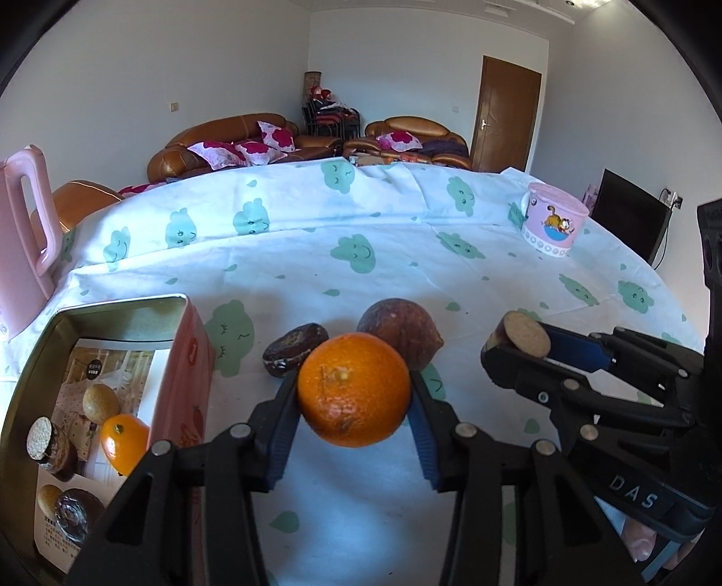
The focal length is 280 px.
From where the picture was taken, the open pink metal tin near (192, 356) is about 132mm away.
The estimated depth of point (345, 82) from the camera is 3090mm.
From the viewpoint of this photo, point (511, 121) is 2796mm away.
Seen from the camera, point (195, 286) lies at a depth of 221mm.
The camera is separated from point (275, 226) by 307mm.
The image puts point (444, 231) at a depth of 329mm.
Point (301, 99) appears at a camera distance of 3224mm.
